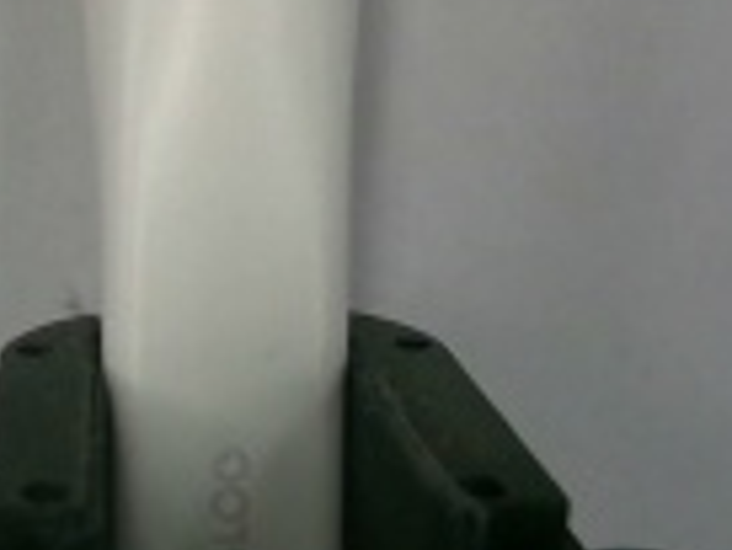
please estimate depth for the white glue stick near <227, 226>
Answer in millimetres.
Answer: Approximately 78mm.
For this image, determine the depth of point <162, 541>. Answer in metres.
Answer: Approximately 0.08m.
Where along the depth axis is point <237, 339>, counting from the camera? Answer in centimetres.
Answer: Approximately 8cm.
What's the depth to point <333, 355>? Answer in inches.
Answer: Approximately 3in.
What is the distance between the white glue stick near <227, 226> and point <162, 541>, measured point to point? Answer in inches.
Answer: Approximately 1in.
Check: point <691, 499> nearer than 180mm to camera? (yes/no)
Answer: Yes.
